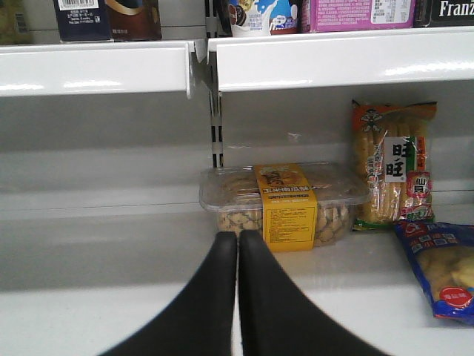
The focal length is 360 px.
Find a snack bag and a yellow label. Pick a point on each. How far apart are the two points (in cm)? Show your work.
Snack bag: at (389, 133), depth ~ 56.9 cm
Yellow label: at (289, 198), depth ~ 49.2 cm
Difference in the image plane ~ 19.0 cm
Depth difference = 56.9 - 49.2 = 7.7 cm
Straight-line distance = sqrt(difference in the image plane**2 + depth difference**2) = sqrt(19.0**2 + 7.7**2) = 20.5 cm
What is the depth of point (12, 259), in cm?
55.1
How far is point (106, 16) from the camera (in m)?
0.286
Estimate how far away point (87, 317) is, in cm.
43.0
